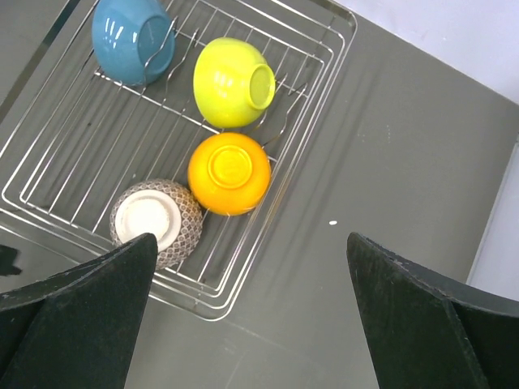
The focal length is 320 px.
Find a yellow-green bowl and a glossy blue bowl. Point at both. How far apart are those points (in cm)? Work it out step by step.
Yellow-green bowl: pixel (233, 77), depth ≈ 36.2 cm
Glossy blue bowl: pixel (130, 28), depth ≈ 35.9 cm
Gap in the image plane ≈ 12.9 cm
Depth gap = 36.2 − 35.9 = 0.3 cm
Distance = √(gap in the image plane² + depth gap²) = √(12.9² + 0.3²) = 12.9 cm
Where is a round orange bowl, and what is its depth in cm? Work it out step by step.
Pixel: (229, 166)
Edge pixels: (229, 132), (229, 215)
Span in the image = 215 − 132 = 83 px
Actual span ≈ 10.4 cm
Depth = focal length × actual span ÷ span in the image = 320 × 10.4 ÷ 83 = 40.1 cm
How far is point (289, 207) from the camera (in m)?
0.463
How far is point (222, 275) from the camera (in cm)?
43.9
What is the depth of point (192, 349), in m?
0.423
